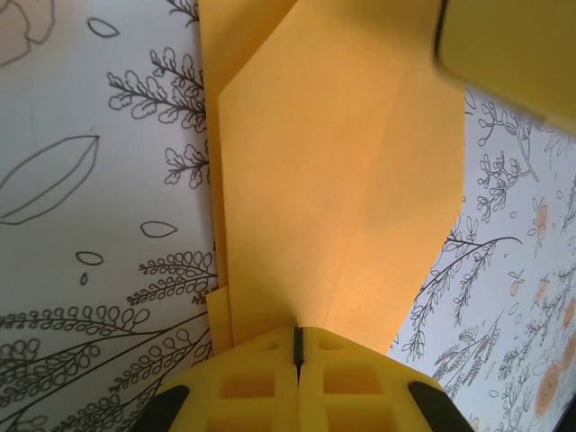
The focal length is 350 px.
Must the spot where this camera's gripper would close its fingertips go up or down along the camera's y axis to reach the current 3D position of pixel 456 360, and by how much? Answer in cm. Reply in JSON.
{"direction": "down", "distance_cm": 3.0}

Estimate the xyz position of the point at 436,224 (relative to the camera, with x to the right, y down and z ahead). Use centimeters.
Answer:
(5.3, 0.3, 12.8)

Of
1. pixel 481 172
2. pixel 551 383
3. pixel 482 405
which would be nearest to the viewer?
pixel 481 172

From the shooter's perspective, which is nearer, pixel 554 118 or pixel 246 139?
pixel 554 118

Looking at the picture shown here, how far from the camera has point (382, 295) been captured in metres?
0.116

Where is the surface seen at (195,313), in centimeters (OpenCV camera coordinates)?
(-2.1, 2.2, 7.8)

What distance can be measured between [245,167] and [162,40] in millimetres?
29

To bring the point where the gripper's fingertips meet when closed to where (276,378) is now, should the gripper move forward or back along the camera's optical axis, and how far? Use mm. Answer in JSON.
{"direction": "back", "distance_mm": 27}

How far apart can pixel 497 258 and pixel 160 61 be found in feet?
0.534

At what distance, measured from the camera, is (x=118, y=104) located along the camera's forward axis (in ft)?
0.207

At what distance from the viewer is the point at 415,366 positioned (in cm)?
13.6

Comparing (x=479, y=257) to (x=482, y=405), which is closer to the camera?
(x=479, y=257)

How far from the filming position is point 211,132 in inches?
2.89

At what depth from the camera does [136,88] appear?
6.4 cm

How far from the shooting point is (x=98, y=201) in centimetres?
6.4

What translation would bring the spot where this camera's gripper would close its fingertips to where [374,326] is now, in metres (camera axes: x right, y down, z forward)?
(0.026, 0.002, 0.022)

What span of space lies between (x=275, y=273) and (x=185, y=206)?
0.093ft

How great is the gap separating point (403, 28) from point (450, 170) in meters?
0.053

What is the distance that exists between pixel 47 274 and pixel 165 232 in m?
0.021

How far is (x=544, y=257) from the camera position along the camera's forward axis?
200mm

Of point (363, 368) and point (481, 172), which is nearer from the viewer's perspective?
point (363, 368)

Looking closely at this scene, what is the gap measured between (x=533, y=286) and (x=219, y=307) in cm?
19.3

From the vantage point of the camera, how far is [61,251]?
6.1 cm

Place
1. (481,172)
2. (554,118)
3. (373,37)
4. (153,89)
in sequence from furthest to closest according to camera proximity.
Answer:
(481,172)
(373,37)
(153,89)
(554,118)

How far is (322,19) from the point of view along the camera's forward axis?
8.5 cm

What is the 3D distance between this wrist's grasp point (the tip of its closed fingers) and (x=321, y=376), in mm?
27

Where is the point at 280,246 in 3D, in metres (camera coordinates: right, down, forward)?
(-0.003, 0.007, 0.087)
